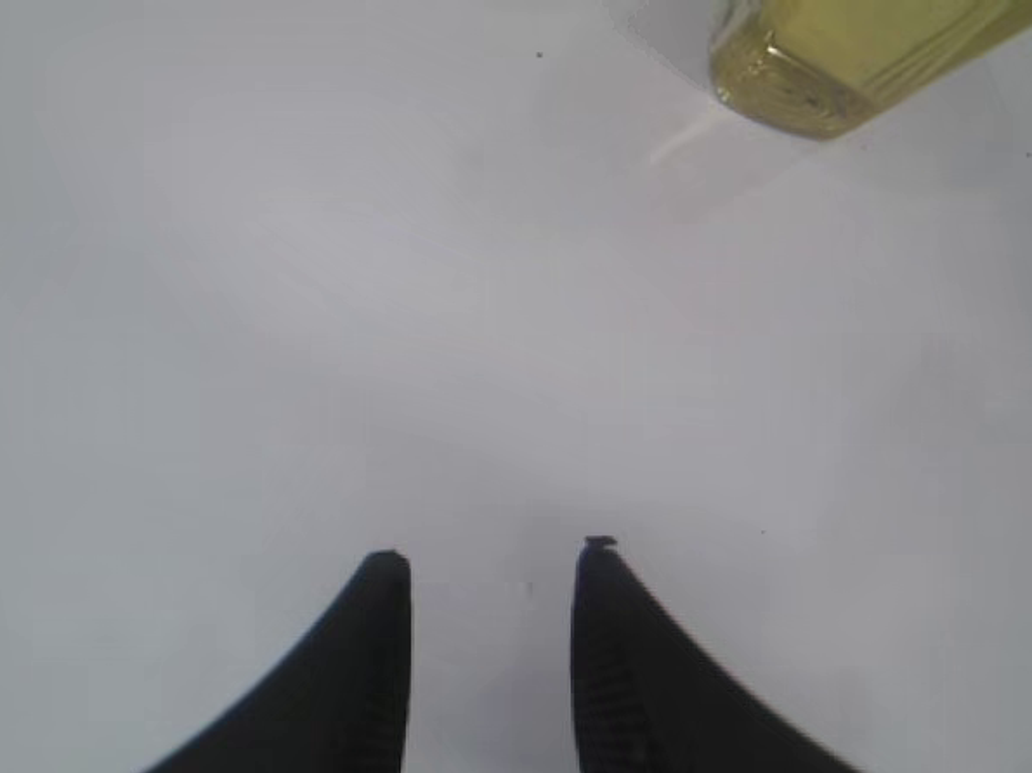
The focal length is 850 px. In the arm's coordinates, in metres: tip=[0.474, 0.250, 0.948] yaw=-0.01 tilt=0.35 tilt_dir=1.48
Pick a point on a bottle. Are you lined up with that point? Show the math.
Bottle: pixel (852, 61)
Going straight down, the gripper lands at: (471, 464)
Gap right in the picture ~ 0.112 m
Gap up in the picture ~ 0.127 m
Picture right, in the arm's axes = (cos(yaw), sin(yaw)) = (cos(-0.01), sin(-0.01)) = (1.000, -0.010)
Picture up, in the arm's axes = (-sin(yaw), cos(yaw)) = (0.010, 1.000)
Move = gap right * picture right + gap up * picture up = 0.112 * (1.000, -0.010) + 0.127 * (0.010, 1.000) = (0.113, 0.126) m
Target = tip + move = (0.474, 0.250) + (0.113, 0.126) = (0.587, 0.376) m
Distance to move = sqrt(0.113**2 + 0.126**2) = 0.169 m
Lined up (within 0.02 m)? 0.169 >= 0.02, so no
